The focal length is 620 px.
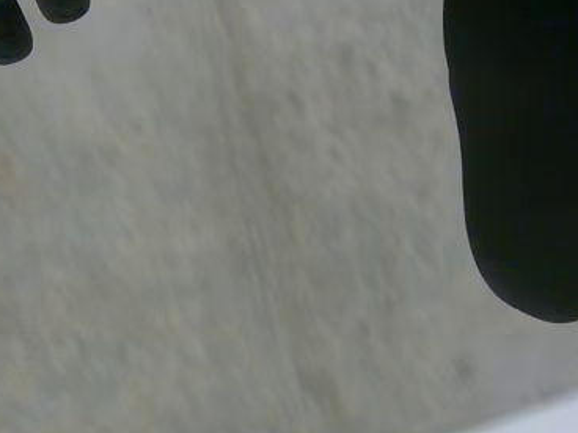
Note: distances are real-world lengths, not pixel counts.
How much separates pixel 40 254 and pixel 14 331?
0.080 meters

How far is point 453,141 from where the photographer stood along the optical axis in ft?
2.511

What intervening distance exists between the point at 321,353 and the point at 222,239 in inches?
6.74

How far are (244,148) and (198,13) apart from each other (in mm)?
157

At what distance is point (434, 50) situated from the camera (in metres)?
0.755

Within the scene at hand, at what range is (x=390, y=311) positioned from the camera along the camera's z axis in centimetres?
73.0

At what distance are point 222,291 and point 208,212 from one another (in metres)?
0.086

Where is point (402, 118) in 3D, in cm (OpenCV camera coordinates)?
(13.4, -11.7, 74.1)

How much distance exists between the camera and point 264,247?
68.4 cm

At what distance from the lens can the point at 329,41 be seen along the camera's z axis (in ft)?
2.334

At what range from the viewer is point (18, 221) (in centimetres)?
60.2

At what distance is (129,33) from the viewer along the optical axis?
2.094 ft

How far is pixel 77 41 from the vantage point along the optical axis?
621 millimetres

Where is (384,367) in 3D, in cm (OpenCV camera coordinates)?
(10.7, 17.3, 72.5)

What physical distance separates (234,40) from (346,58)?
5.28 inches

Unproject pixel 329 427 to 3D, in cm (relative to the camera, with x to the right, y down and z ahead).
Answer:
(4.3, 23.5, 70.2)

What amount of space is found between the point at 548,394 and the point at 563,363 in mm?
43

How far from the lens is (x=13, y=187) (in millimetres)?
601
